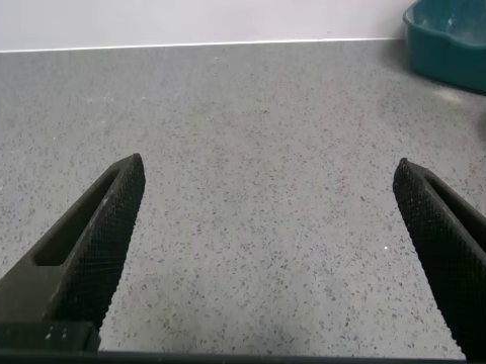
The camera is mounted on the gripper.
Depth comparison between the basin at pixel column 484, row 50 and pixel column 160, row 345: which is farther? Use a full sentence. As for the basin at pixel column 484, row 50 and pixel column 160, row 345, the farther away is the basin at pixel column 484, row 50.
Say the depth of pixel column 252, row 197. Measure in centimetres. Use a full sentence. Pixel column 252, row 197 has a depth from the camera of 34.1 cm.
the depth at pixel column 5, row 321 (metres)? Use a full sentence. The z-distance from the camera to pixel column 5, row 321 is 0.061 m.
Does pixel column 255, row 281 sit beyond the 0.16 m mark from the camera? Yes.
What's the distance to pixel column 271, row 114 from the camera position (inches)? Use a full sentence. Looking through the camera, pixel column 271, row 114 is about 17.5 in away.
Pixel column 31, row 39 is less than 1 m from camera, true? Yes.
